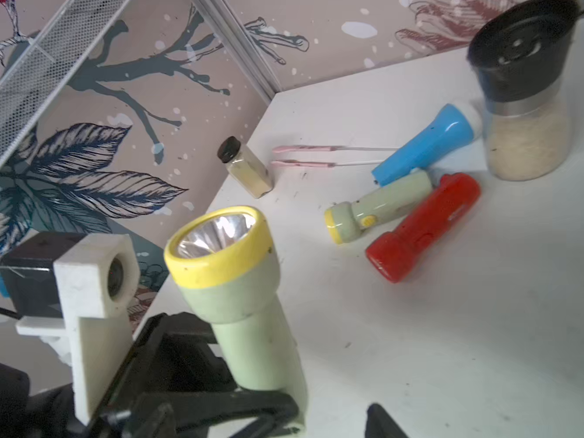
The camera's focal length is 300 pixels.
How far does the red flashlight extend at its longest? A rough figure will do.
12 cm
Depth of the spice jar located at (x=244, y=167) from the viewer? A rough figure will do.
49 cm
how far away is the red flashlight from the camera in this shot
A rough figure will do.
29 cm
